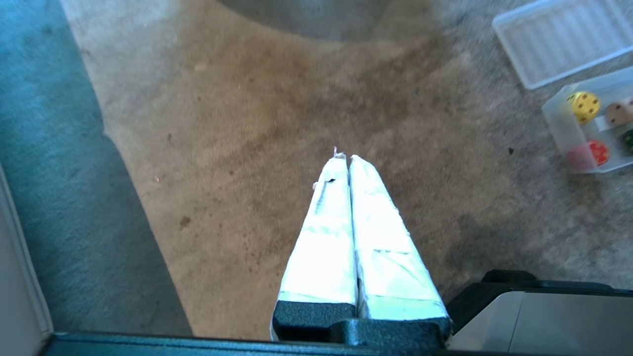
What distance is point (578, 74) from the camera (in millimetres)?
703

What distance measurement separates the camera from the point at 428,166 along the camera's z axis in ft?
2.232

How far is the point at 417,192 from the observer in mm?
673

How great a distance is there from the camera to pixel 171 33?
740 mm

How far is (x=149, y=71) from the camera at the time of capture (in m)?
0.727

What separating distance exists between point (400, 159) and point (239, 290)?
1.425 feet

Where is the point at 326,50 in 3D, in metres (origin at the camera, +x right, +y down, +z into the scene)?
(0.024, -0.307, 0.726)

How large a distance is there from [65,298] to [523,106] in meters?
1.060

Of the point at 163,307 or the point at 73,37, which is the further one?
the point at 73,37

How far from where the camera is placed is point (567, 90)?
25.80 inches

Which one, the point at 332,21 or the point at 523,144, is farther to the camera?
the point at 332,21

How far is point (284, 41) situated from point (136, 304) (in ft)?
2.139

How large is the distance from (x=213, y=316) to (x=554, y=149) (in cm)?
79.9

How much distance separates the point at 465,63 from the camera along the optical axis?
714 mm

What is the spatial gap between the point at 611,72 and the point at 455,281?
0.587m

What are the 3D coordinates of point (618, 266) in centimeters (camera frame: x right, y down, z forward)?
(61.2, 16.5, 64.2)

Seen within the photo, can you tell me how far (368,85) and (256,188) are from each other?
33.6cm

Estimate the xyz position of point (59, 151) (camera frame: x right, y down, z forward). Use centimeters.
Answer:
(-56.6, -7.3, 70.1)

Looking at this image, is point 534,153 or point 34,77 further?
point 34,77

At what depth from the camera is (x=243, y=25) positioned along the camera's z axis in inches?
29.15

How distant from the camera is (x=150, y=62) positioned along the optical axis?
0.730 metres
